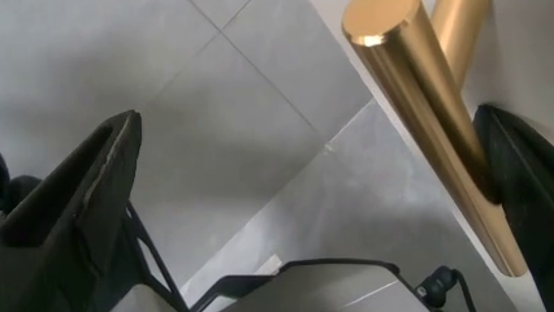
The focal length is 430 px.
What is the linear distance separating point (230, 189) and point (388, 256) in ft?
1.046

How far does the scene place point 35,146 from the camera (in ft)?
2.005

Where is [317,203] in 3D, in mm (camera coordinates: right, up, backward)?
(86, -99, -903)

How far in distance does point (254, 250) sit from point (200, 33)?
518mm

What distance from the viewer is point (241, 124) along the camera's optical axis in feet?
2.442

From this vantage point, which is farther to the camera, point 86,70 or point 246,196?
point 246,196

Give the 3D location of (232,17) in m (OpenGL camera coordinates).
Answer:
(-0.065, 0.202, -0.609)

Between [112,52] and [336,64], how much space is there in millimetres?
372

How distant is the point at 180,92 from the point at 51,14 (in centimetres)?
20.7

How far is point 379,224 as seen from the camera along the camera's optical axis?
2.684 ft

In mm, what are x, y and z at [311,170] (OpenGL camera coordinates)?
(73, -31, -910)

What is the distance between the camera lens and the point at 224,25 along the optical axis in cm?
61.4

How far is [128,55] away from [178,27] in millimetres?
80

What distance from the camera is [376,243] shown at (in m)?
0.803

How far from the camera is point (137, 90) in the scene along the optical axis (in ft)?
2.040

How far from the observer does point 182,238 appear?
0.874 m

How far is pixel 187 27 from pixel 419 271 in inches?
21.54

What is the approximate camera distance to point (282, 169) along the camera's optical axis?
2.829ft

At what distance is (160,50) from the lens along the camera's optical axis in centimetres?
59.7

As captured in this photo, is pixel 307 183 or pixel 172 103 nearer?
pixel 172 103

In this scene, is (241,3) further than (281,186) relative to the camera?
No
